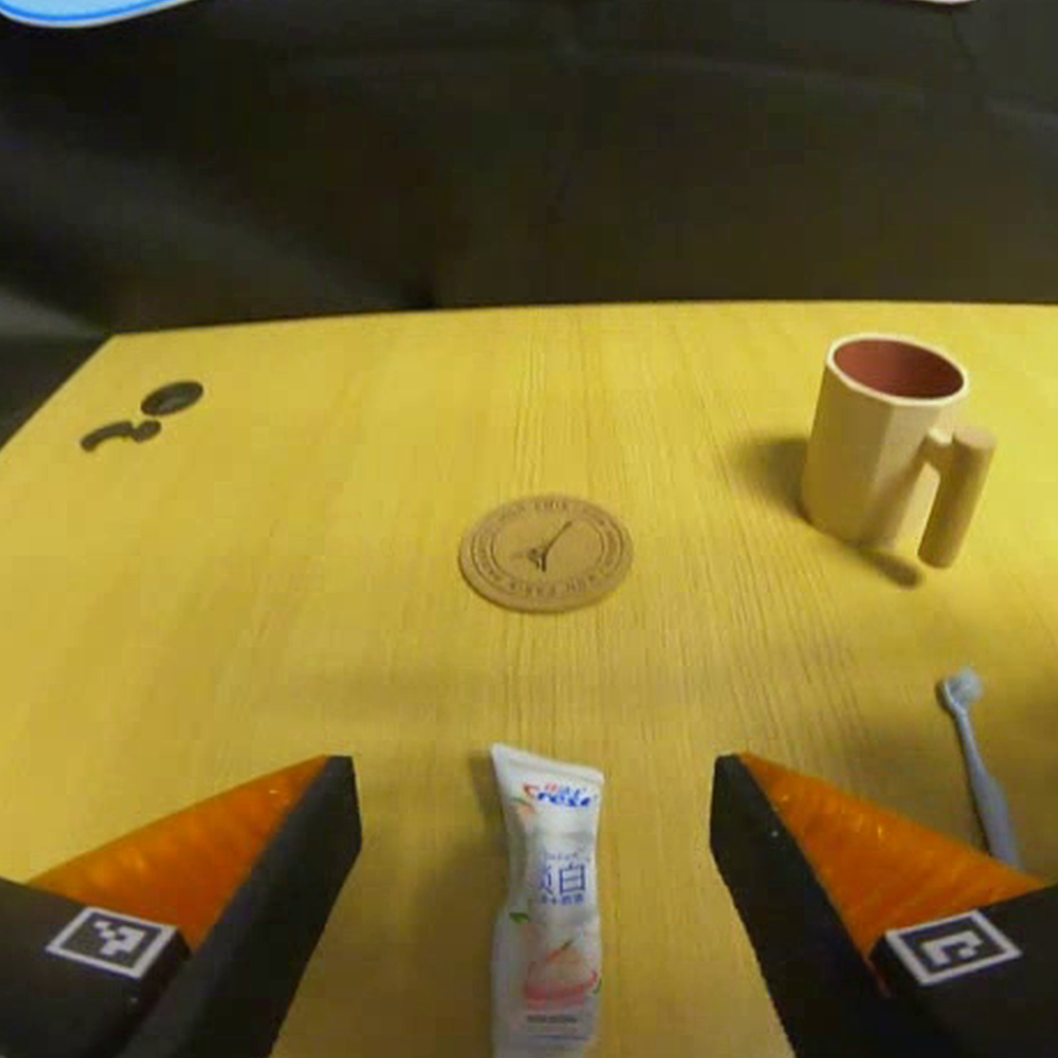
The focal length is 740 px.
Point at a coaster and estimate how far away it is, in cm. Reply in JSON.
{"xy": [547, 552], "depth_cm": 37.8}
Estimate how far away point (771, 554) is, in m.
0.372
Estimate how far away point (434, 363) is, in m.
0.549
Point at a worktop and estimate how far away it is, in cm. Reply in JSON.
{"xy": [180, 635], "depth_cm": 33.3}
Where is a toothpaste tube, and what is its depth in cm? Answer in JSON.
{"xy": [547, 923], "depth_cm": 19.9}
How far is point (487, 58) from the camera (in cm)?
44.5
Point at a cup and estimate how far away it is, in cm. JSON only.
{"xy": [886, 439], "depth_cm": 33.6}
